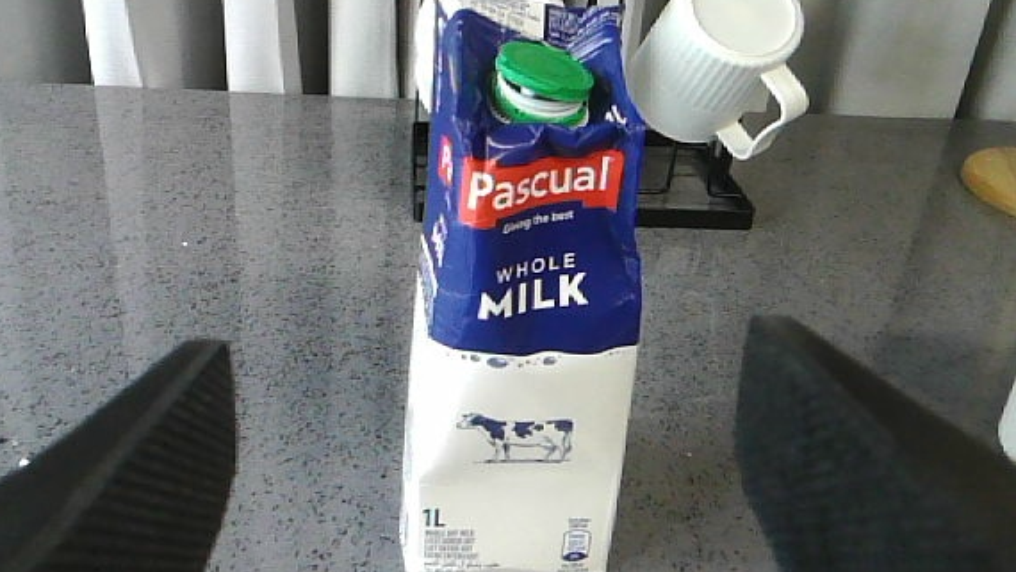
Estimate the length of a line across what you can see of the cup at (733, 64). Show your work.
Physical size ≈ 9.9 cm
Edges: (661, 14), (803, 112)
Apparent size = sqrt((803 - 661)^2 + (112 - 14)^2) = 173 px
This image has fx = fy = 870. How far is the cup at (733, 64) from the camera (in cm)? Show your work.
Distance = focal length * physical size / apparent size = 870 * 9.9 / 173 = 49.8 cm
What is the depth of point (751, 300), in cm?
50.4
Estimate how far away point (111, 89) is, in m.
0.707
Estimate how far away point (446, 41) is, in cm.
27.4
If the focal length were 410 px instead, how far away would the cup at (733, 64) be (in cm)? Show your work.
Distance = focal length * physical size / apparent size = 410 * 9.9 / 173 = 23.5 cm
